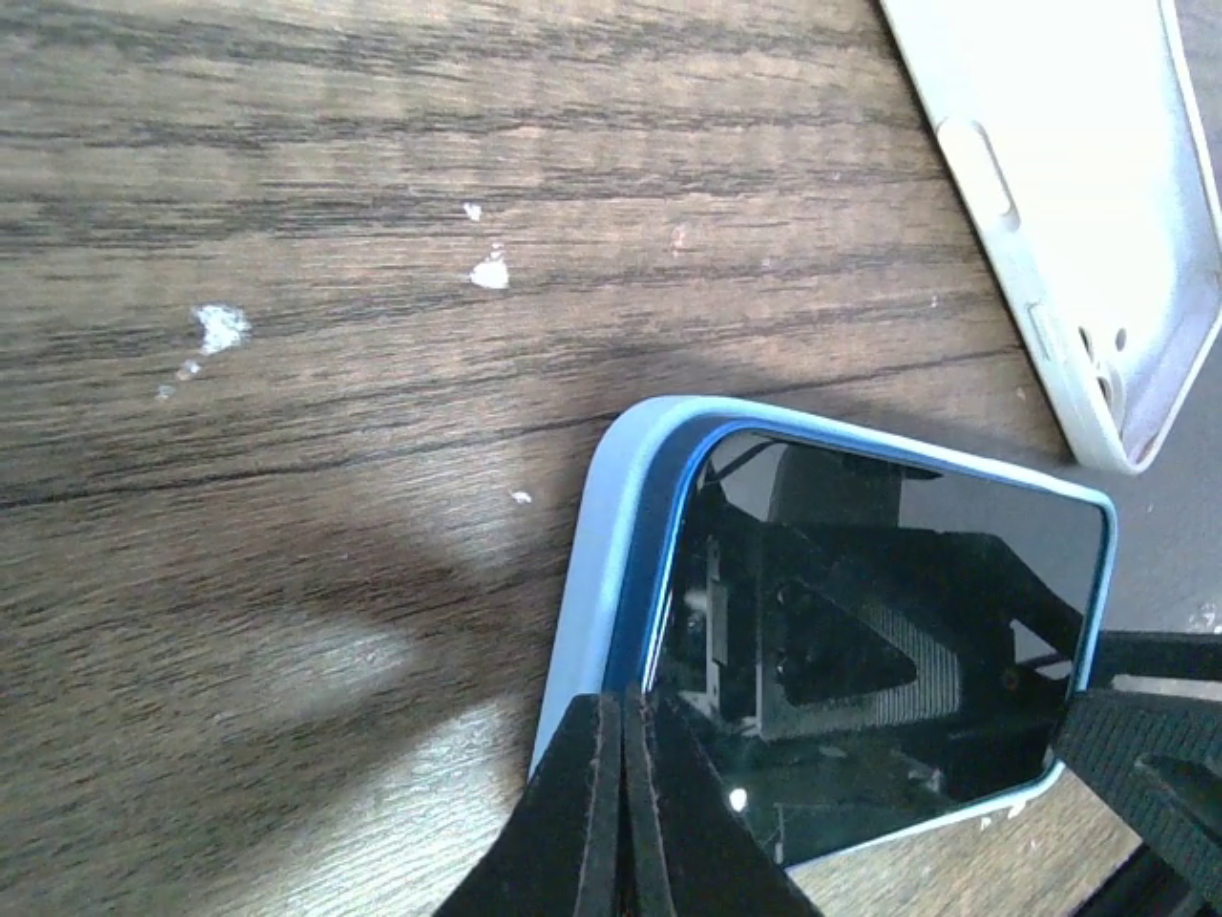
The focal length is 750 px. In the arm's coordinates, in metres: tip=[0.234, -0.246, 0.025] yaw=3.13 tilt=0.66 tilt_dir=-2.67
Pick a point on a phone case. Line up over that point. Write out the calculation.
Phone case: pixel (1062, 113)
Spot straight below the gripper: (549, 685)
Offset right in the image ~ 0.130 m
Offset up in the image ~ 0.101 m
Image right, in the arm's axes = (cos(yaw), sin(yaw)) = (cos(3.13), sin(3.13)) = (-1.000, 0.012)
Image up, in the arm's axes = (-sin(yaw), cos(yaw)) = (-0.012, -1.000)
Move = offset right * image right + offset up * image up = 0.130 * (-1.000, 0.012) + 0.101 * (-0.012, -1.000) = (-0.131, -0.099) m
Goal = tip + move = (0.234, -0.246) + (-0.131, -0.099) = (0.103, -0.345) m
Distance to move = sqrt((-0.131)**2 + (-0.099)**2) = 0.164 m
Lined up before the move (within 0.02 m)? 0.164 >= 0.02, so no
